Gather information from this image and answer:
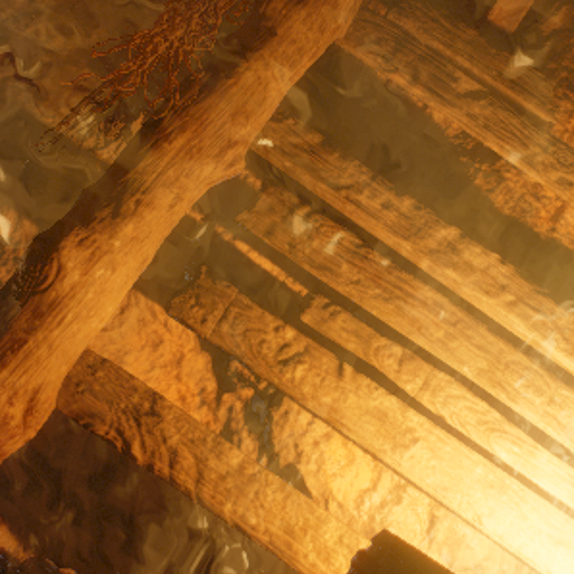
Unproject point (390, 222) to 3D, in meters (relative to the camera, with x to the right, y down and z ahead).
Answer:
(0.47, -0.29, 2.72)

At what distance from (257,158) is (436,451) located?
1658 mm

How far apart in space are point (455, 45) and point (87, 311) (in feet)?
6.99

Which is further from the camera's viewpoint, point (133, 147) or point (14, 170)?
point (14, 170)

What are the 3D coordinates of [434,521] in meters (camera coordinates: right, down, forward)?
(0.69, 1.08, 2.85)

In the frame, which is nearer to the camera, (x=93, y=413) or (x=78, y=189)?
(x=93, y=413)

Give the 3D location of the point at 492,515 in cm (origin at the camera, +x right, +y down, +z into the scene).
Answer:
(84, 93, 250)

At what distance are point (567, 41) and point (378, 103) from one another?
3.27 ft

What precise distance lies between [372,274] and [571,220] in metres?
1.13

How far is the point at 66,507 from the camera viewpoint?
2.98m

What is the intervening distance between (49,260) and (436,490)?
5.65 feet

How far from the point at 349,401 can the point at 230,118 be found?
1.24m

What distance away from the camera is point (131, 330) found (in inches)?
119

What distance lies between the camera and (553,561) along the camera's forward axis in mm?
2480

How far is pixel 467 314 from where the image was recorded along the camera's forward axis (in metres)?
2.68

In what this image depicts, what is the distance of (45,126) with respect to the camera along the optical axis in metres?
3.06

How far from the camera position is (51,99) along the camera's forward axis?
307cm

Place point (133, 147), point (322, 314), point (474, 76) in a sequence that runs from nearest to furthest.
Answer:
point (133, 147) → point (322, 314) → point (474, 76)

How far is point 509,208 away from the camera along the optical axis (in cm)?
294

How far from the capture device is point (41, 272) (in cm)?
212

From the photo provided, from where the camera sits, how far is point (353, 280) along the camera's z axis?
8.72 ft

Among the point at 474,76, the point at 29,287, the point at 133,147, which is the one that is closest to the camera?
the point at 29,287

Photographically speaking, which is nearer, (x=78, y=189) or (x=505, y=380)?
(x=505, y=380)
